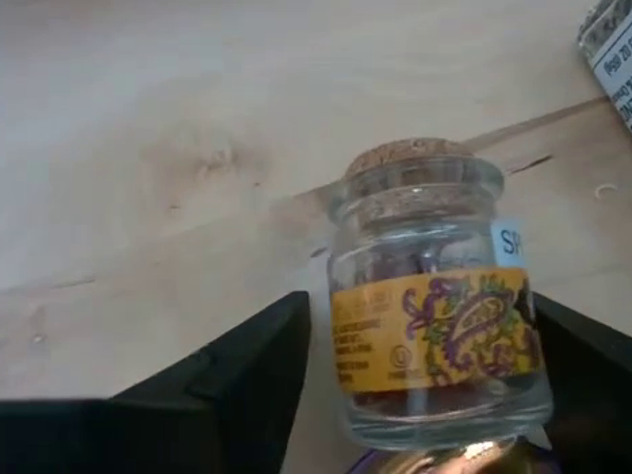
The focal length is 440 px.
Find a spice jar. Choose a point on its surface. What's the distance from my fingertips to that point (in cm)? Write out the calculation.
Where the fingertips would meet: pixel (416, 311), depth ≈ 11.0 cm
Spice jar: pixel (444, 379), depth ≈ 6.8 cm
Ahead = object depth − fingertip depth = 6.8 − 11.0 = -4.2 cm
Right of the fingertips ≈ 0.0 cm
Down from the fingertips ≈ 0.4 cm
Distance = √(ahead² + right² + down²) = √((-4.2)² + 0.0² + 0.4²) = 4.2 cm
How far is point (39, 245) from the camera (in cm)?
10.8
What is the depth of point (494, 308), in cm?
7.2
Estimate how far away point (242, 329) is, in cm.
8.1
